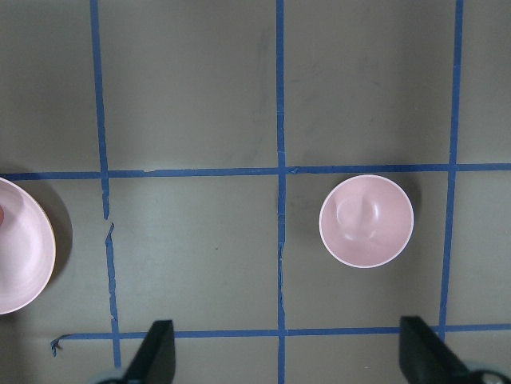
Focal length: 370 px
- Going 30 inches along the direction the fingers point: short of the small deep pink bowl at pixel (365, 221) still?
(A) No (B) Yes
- (A)
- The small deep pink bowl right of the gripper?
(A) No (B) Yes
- (B)
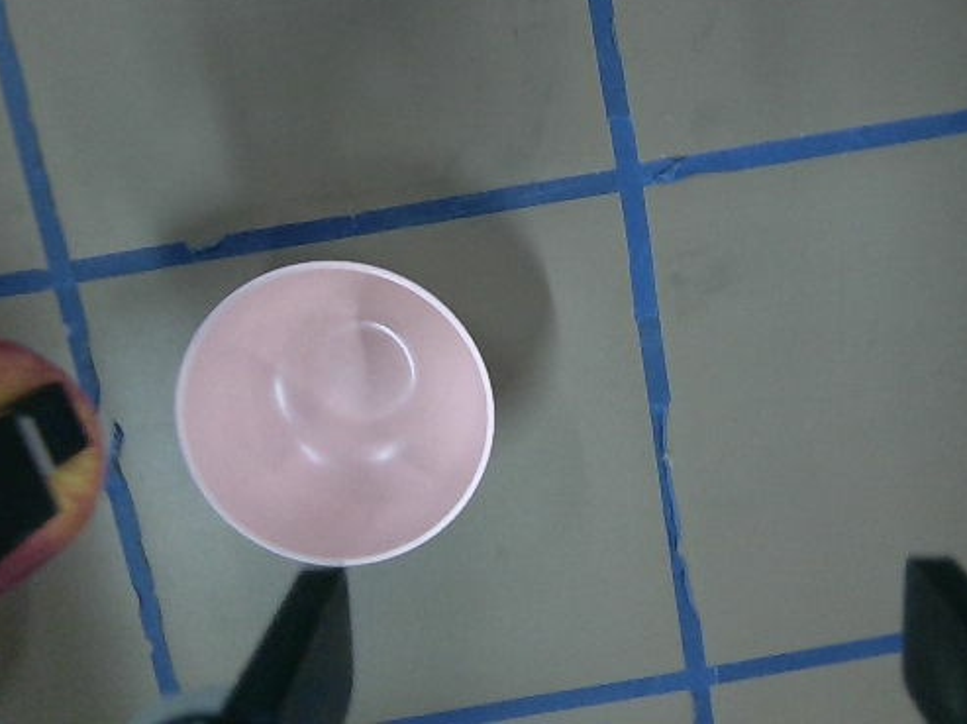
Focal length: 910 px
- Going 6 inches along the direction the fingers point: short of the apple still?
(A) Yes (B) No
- (B)
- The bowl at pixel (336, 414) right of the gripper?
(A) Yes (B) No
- (B)
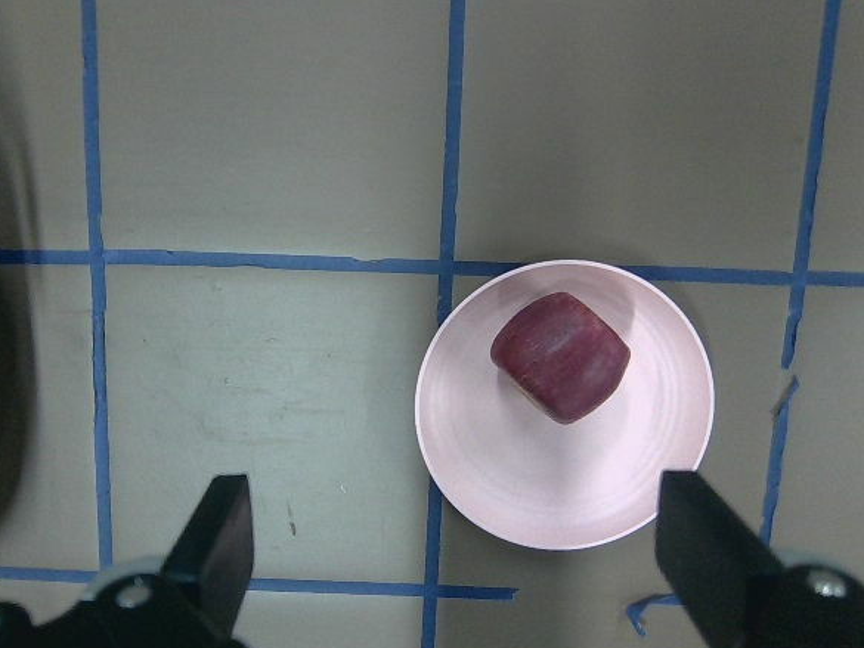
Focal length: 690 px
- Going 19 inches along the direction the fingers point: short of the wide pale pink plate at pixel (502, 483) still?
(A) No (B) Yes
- (A)
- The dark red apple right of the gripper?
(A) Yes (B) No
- (A)
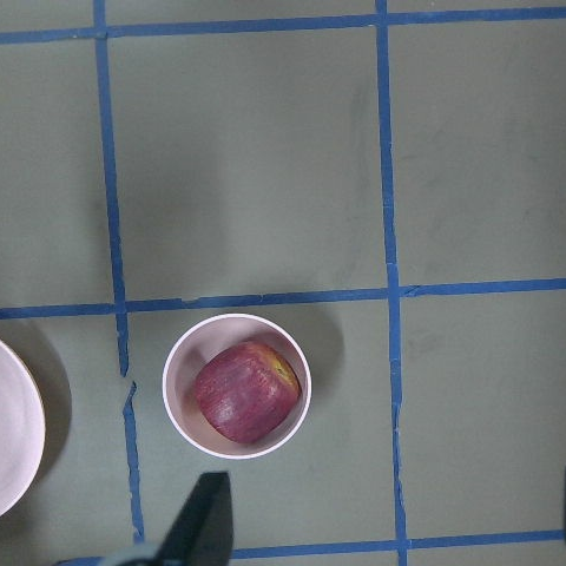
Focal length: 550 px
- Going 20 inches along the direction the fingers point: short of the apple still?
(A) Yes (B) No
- (B)
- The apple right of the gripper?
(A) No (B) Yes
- (A)
